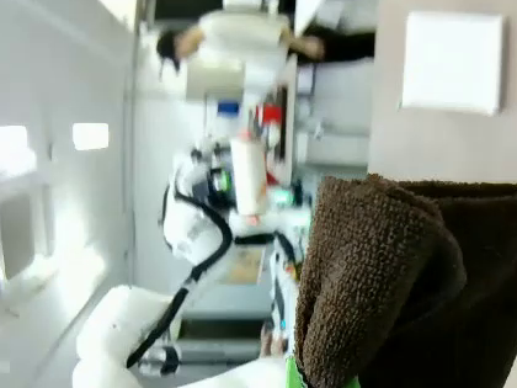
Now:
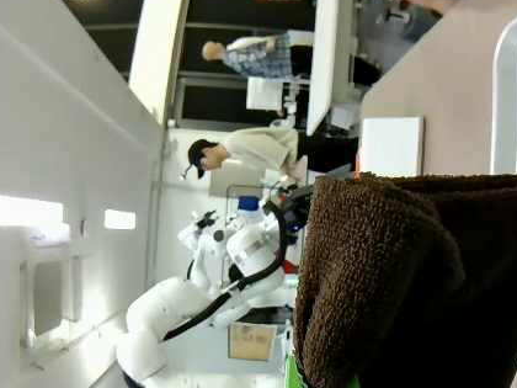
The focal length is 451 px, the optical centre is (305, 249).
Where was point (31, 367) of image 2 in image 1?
[5, 316]
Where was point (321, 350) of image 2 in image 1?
on the gripper
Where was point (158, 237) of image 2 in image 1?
[134, 150]
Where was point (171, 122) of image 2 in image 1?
[143, 26]
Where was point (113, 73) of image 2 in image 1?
out of view
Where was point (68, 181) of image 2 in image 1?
[30, 105]
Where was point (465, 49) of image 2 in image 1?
out of view
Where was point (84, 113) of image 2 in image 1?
[43, 30]
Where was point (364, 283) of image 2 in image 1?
moved
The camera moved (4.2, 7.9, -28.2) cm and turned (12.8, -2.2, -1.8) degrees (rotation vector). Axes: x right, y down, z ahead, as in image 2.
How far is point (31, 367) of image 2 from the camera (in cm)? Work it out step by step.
In image 1: (5, 316)
Lens distortion: too large to triangulate
Depth by eye: about 263.6 cm
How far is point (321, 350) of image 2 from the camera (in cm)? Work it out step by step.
In image 1: it moves with the camera, so can't triangulate
Depth by eye: about 11.6 cm
